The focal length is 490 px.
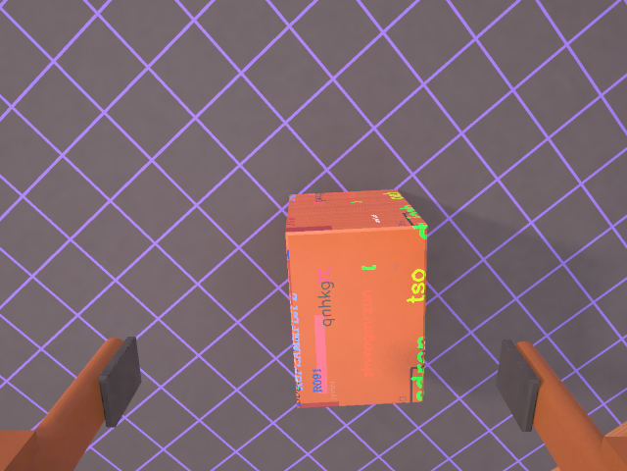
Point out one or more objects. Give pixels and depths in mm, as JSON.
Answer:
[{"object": "box", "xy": [357, 297], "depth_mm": 151}]

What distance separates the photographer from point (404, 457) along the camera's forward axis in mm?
234

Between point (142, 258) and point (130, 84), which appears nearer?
point (130, 84)

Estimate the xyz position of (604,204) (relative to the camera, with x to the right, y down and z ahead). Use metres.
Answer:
(0.119, -0.013, 0.198)

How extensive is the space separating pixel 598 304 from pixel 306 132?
0.146 m

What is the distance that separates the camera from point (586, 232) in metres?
0.201

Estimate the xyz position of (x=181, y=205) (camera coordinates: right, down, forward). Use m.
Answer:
(-0.053, -0.012, 0.195)

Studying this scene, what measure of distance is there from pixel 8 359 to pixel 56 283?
45 millimetres

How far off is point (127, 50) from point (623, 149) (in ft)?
0.633

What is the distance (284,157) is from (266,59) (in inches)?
1.43

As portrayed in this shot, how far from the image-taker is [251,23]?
6.89 inches

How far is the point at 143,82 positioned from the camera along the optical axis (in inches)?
7.10

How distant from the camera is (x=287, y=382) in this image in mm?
220

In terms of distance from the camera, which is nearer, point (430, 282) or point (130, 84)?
point (130, 84)

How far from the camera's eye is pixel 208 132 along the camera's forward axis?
0.611 ft

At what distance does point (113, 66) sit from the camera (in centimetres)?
17.8

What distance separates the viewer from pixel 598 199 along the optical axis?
197 millimetres
